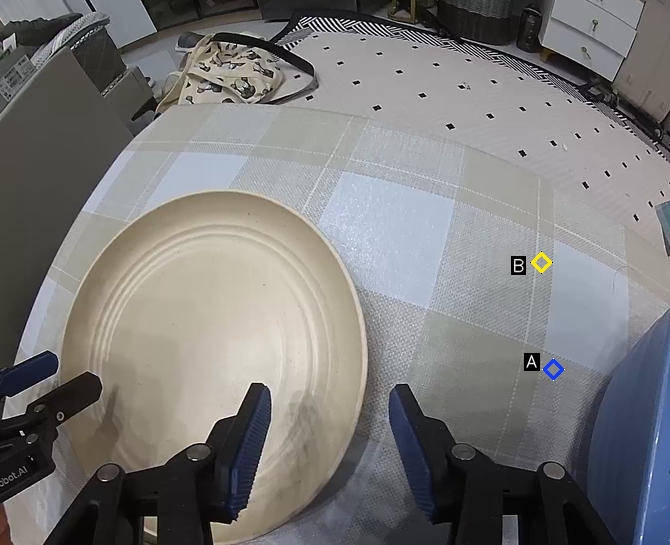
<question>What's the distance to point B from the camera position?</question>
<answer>Roughly 0.17 m.</answer>
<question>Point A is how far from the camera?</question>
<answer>Point A sits about 0.14 m away.</answer>
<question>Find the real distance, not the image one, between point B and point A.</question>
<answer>Roughly 0.07 m in a straight line.</answer>
